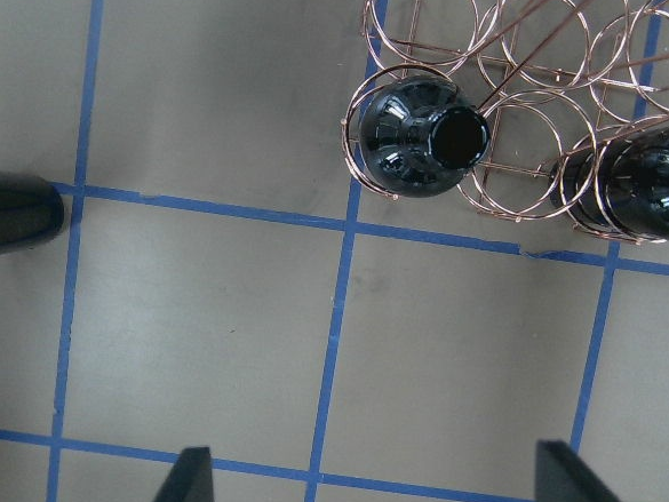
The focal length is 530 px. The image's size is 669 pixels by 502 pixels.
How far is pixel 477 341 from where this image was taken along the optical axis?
1.597 feet

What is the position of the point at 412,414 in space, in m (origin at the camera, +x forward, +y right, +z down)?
(0.493, 0.072, 0.152)

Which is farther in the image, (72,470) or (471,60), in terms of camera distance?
(72,470)

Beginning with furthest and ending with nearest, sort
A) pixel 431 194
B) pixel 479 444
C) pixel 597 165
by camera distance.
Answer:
pixel 479 444, pixel 597 165, pixel 431 194

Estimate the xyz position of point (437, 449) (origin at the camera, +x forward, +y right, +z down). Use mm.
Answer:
(496, 96, 186)

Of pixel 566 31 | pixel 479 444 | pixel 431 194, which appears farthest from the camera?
pixel 479 444

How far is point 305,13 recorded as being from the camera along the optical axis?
18.14 inches

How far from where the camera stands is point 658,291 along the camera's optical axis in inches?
19.01

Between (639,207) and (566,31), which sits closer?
(639,207)

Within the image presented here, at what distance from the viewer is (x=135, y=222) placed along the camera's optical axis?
0.478 meters

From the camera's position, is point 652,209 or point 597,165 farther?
point 597,165

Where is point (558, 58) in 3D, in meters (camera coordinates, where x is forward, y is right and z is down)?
(0.463, 0.194, -0.166)

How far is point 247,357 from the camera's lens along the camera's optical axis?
489mm

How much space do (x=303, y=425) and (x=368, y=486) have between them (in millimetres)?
85

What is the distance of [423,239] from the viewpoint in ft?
1.569

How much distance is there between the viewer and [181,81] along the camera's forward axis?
1.530 ft

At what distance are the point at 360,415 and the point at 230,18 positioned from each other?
1.224 feet

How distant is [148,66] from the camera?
1.526ft

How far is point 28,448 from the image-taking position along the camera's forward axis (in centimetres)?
49.7

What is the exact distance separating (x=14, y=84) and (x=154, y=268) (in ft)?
0.663

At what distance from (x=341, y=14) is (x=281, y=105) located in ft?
0.304

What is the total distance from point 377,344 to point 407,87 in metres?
0.257

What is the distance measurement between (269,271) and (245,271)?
2.2cm
